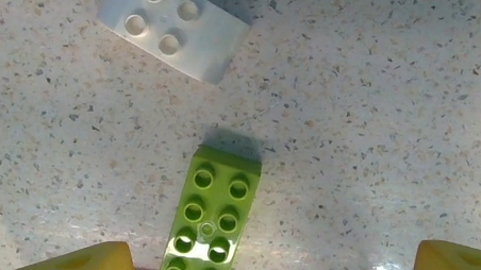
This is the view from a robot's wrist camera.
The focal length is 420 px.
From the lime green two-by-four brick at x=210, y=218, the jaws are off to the right as seen in the photo.
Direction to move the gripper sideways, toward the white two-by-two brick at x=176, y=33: left.
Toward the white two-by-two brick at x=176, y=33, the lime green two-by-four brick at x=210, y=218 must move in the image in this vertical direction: up.
